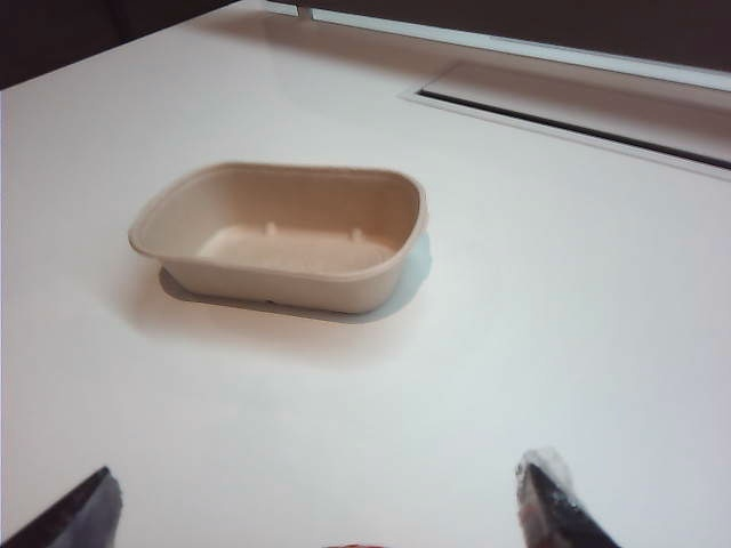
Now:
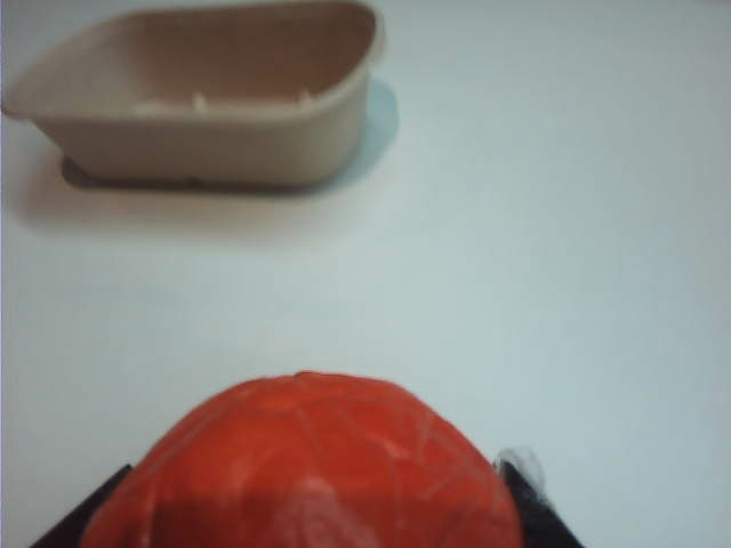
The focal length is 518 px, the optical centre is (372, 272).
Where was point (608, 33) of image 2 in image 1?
[599, 191]
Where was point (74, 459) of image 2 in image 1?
[196, 532]
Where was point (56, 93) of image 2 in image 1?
[166, 225]
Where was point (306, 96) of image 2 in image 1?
[358, 233]
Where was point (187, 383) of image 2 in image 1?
[276, 476]
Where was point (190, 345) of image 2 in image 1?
[276, 445]
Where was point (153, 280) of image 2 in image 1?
[244, 387]
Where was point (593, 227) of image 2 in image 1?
[579, 368]
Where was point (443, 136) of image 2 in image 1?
[466, 276]
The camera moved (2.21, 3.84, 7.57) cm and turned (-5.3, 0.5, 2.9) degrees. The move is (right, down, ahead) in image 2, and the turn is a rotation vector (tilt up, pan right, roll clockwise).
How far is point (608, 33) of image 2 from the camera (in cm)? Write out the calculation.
In image 1: (599, 191)
Lens distortion: small
Without the rotation = (599, 191) rotated by (5.3, -0.5, -2.9) degrees = (592, 130)
Parallax in y = 130 - 33 = 97 px
Pixels from centre = 130 - 272 = -142 px
Depth = (focal length * move down - pixels from centre * move ahead) / parallax = (518 * 3.84 - (-142) * 7.57) / 97 = (1989.12 - (-1074.94)) / 97 = 3064.06 / 97 = 31.6 cm
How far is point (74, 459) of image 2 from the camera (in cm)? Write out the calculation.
In image 1: (196, 532)
Lens distortion: small
Without the rotation = (196, 532) rotated by (5.3, -0.5, -2.9) degrees = (210, 483)
Parallax in x = 210 - 74 = 136 px
Pixels from centre = 210 - 372 = -162 px
Depth = (focal length * move right - pixels from centre * move ahead) / parallax = (518 * 2.21 - (-162) * 7.57) / 136 = (1144.78 - (-1226.34)) / 136 = 2371.12 / 136 = 17.4 cm
